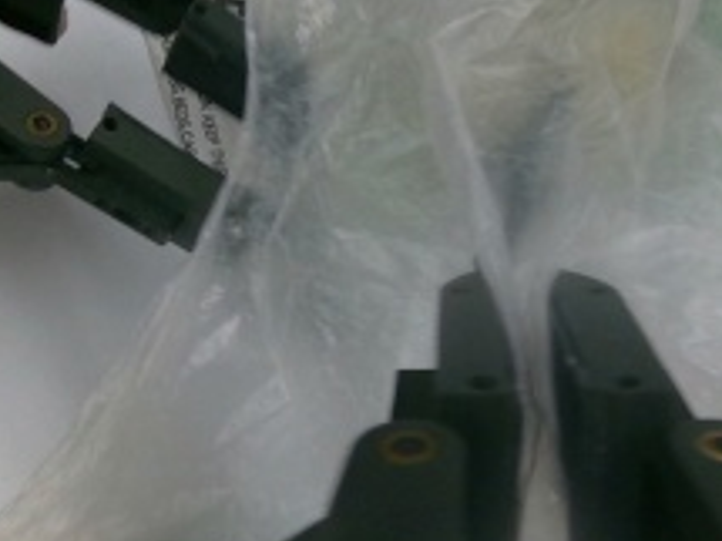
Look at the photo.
1. Is it the spot at pixel (28,378) or the spot at pixel (172,418) that's closer to the camera?
The spot at pixel (172,418) sits closer.
2. Camera-to-spot at pixel (525,38) range?
The depth is 0.165 meters.
3. Is the gap between the camera and the spot at pixel (21,152) smaller than 0.33 meters? Write 1 for yes and 0 for no.
1
4. Determine whether the spot at pixel (659,391) is positioned farther from the camera than the spot at pixel (502,21). Write 1 for yes and 0 for no.
0
